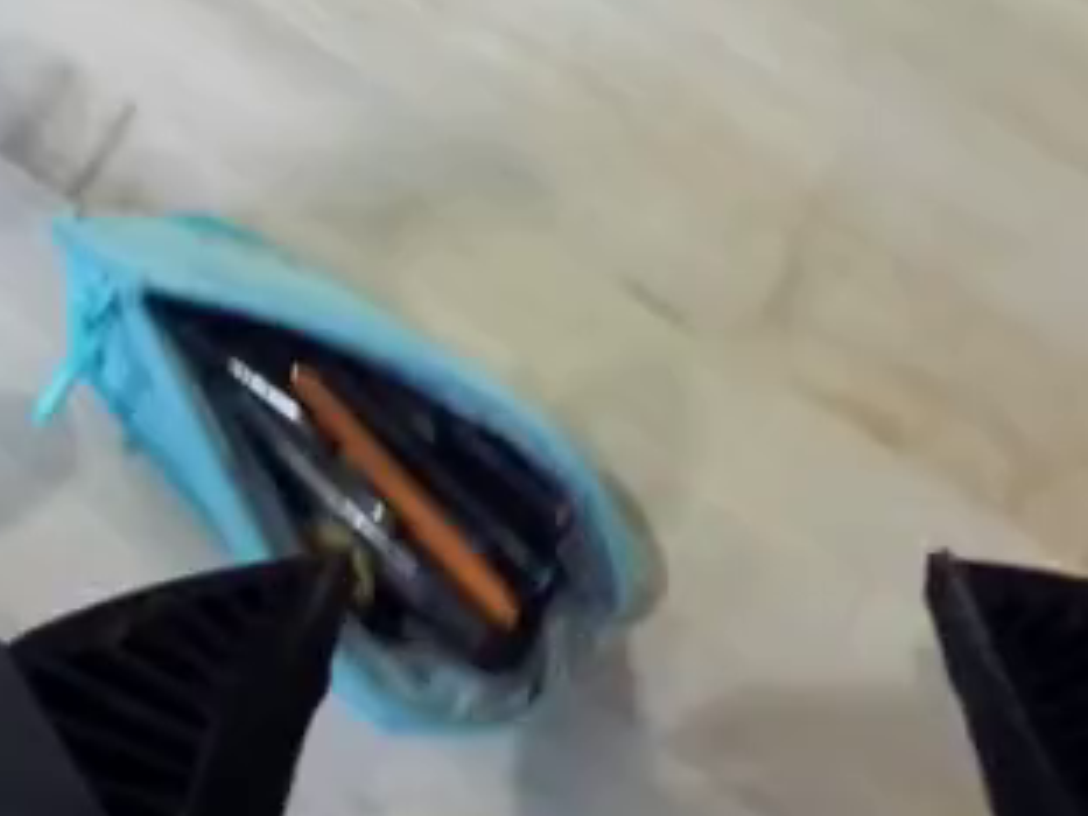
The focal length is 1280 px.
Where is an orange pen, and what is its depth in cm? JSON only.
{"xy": [446, 548], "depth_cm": 42.6}
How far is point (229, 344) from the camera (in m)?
0.433
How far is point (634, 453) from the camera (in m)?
0.468
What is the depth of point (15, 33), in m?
0.507
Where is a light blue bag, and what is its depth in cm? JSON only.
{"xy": [180, 257], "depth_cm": 41.0}
